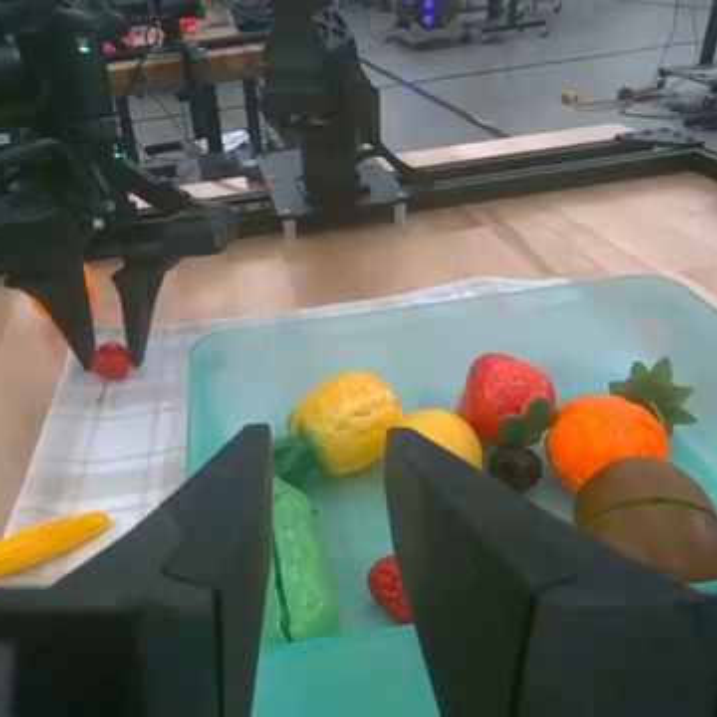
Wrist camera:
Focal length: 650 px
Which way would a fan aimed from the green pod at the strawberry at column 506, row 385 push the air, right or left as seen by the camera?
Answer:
right
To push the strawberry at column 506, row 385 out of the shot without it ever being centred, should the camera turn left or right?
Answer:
left
